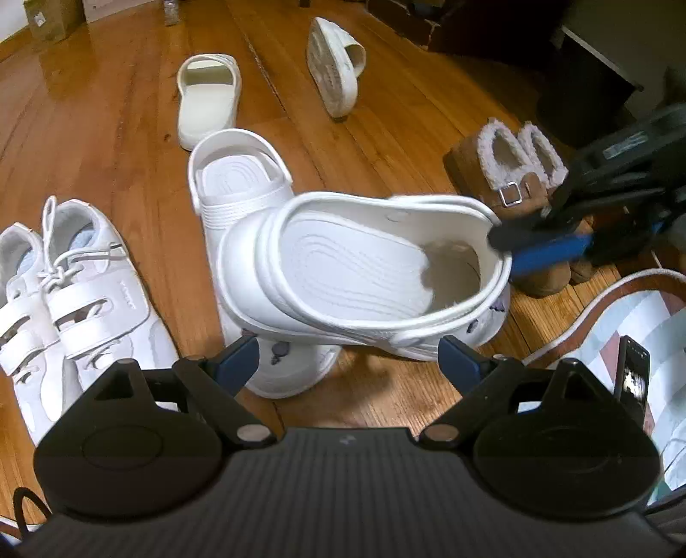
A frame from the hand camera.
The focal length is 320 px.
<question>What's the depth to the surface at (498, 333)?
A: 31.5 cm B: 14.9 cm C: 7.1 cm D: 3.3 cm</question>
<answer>A</answer>
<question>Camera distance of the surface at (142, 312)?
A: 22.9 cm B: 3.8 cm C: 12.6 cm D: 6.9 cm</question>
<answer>A</answer>
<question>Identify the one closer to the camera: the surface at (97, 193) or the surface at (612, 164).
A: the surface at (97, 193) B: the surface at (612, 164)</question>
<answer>B</answer>
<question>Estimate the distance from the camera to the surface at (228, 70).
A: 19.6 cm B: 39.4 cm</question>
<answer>B</answer>
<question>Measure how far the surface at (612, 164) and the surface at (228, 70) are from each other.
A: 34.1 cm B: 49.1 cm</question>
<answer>B</answer>
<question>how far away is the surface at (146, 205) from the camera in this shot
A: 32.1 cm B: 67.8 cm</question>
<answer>A</answer>
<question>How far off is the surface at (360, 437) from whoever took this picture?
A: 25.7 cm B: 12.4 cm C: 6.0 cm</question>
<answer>C</answer>
